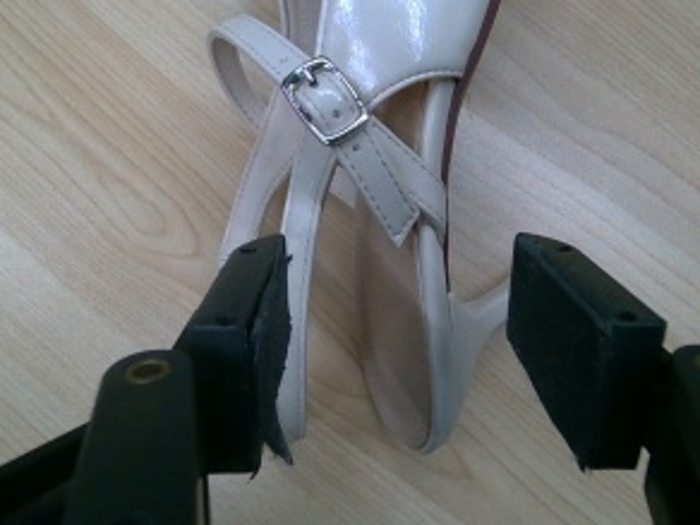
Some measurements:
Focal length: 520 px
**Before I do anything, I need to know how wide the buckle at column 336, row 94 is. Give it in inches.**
0.5 inches

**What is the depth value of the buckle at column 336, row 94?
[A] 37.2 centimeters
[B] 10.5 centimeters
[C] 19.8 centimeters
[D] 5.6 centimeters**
B

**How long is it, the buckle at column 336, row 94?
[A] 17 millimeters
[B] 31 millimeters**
A

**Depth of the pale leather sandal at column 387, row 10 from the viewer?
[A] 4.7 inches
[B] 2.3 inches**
A

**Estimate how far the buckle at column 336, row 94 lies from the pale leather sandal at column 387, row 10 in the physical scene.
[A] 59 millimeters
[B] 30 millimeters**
B

